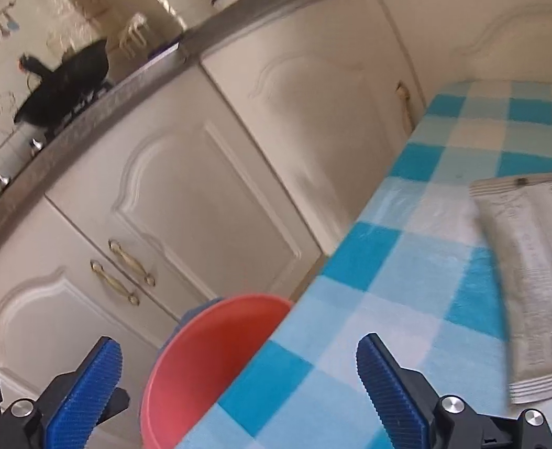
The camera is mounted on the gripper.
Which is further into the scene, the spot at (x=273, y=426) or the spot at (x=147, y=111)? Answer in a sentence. Between the spot at (x=273, y=426) and the spot at (x=147, y=111), the more distant from the lens is the spot at (x=147, y=111).
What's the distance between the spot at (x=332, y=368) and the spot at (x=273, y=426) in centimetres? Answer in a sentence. The distance from the spot at (x=332, y=368) to the spot at (x=273, y=426) is 4.8 cm.
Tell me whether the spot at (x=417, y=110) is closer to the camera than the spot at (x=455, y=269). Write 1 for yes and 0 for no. 0
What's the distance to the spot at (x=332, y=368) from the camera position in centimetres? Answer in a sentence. The distance between the lens and the spot at (x=332, y=368) is 17.2 cm.
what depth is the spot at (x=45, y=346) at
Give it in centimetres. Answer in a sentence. In camera coordinates, the spot at (x=45, y=346) has a depth of 47.1 cm.
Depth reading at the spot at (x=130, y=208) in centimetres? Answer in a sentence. The z-distance from the camera to the spot at (x=130, y=208) is 57.4 cm.
